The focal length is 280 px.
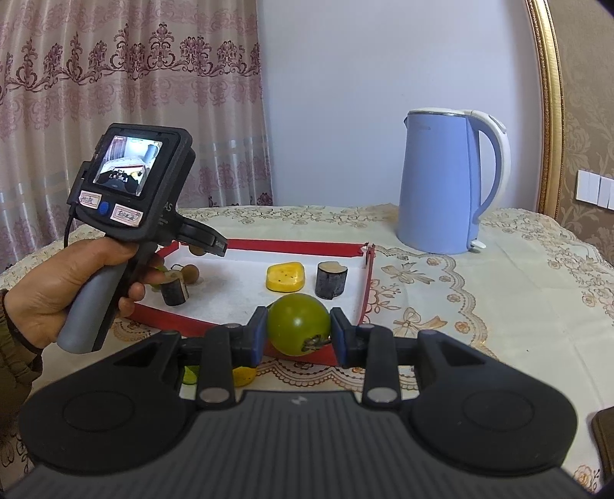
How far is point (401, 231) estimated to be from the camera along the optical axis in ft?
1.569

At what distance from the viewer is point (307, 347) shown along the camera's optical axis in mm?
123

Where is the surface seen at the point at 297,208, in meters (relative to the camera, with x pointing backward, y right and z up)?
(-0.691, -0.001, 0.084)

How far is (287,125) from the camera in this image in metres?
1.305

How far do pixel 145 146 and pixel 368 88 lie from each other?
108.8 cm

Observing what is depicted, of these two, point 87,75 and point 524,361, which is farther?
point 87,75

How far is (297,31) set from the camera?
107.5 cm

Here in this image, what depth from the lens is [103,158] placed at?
0.181 m

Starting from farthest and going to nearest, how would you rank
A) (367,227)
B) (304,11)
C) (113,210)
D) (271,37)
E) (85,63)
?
(271,37) → (304,11) → (85,63) → (367,227) → (113,210)

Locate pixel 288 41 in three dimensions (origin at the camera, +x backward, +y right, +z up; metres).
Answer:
(-1.118, -0.047, 0.962)

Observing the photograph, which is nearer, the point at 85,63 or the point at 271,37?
the point at 85,63

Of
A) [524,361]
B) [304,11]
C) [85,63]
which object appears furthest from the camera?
[304,11]

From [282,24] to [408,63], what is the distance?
0.662m

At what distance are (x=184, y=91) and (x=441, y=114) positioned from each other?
3.405 ft

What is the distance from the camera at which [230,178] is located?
132.9 cm

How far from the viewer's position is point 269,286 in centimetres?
35.0

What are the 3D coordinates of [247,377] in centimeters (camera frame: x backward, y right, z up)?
(-21.5, -4.2, -11.1)

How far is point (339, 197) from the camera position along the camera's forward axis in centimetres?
129.0

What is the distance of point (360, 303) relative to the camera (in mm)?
310

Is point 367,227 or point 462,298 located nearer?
point 462,298

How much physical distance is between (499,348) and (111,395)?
11.99 inches

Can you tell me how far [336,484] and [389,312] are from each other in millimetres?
283

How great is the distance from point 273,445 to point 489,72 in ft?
3.599
